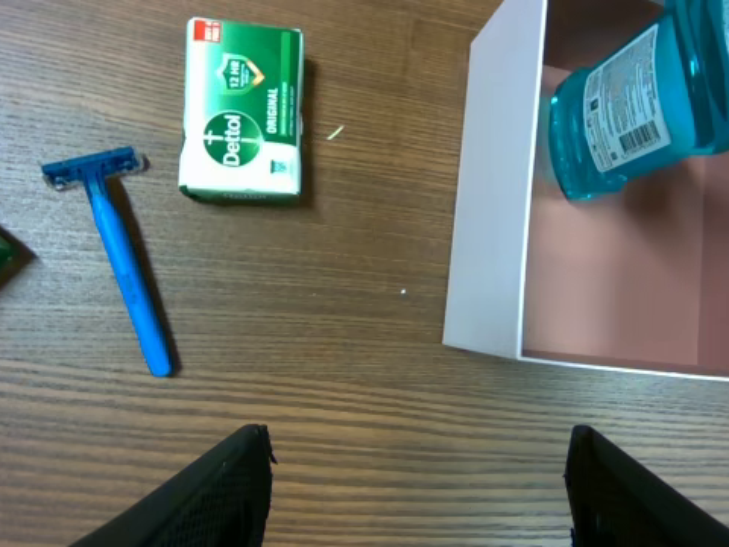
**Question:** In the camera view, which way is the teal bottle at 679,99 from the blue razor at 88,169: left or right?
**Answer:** right

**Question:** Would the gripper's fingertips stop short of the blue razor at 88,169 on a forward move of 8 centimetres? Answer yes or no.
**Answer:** Yes.

